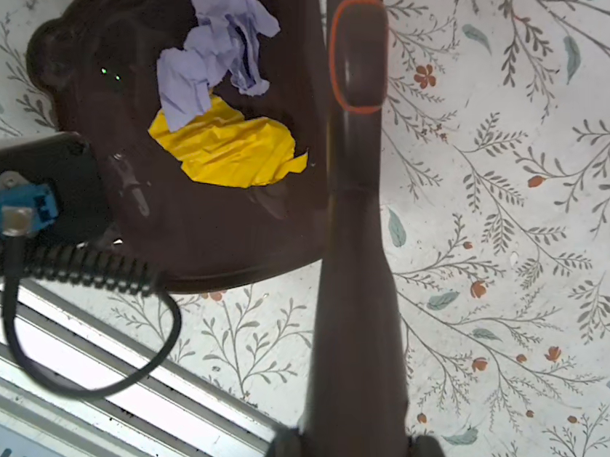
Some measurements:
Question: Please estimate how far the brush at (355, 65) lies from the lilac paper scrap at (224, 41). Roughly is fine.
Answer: ~13 cm.

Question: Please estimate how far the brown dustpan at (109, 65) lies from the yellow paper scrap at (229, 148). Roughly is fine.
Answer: ~7 cm.

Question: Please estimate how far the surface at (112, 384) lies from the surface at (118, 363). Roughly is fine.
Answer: ~2 cm.

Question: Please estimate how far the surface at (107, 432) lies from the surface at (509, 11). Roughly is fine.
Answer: ~37 cm.

